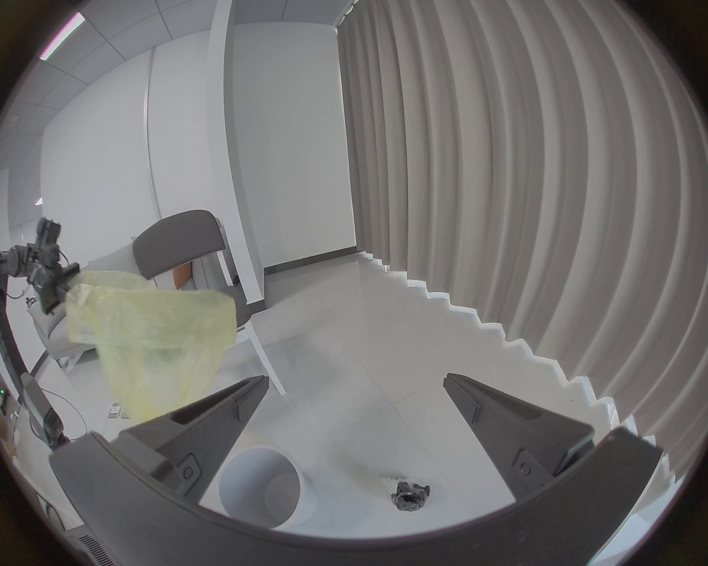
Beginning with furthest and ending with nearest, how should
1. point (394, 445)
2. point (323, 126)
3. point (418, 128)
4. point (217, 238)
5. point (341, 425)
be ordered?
point (323, 126), point (418, 128), point (217, 238), point (341, 425), point (394, 445)

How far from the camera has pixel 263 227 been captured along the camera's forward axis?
5.993 ft

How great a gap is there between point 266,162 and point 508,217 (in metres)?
2.041

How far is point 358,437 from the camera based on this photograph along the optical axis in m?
0.570

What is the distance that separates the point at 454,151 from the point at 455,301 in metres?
0.921

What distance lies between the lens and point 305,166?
1.781 m

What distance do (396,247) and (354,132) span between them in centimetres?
133.7

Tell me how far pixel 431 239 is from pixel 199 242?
1.295 m

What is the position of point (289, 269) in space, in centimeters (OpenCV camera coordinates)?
(-74.2, -15.6, 211.5)

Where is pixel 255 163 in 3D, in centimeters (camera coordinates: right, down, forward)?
(-97.5, -119.3, 156.6)

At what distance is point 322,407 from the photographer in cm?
69.4

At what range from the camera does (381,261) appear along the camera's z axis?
6.278 feet

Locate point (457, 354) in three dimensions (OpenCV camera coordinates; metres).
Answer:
(0.523, 0.358, 0.858)

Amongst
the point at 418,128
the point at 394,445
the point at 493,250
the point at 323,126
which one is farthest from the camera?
the point at 323,126

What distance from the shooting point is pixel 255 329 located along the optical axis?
1187 millimetres

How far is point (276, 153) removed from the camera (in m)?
1.612

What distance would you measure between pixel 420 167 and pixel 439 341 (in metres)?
1.121

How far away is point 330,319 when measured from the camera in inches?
48.80

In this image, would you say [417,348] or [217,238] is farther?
[417,348]

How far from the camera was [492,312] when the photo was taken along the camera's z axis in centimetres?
93.9

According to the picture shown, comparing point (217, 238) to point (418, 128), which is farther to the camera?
point (418, 128)

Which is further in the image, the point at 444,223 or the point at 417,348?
the point at 444,223

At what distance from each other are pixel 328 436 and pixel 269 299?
1.228 m
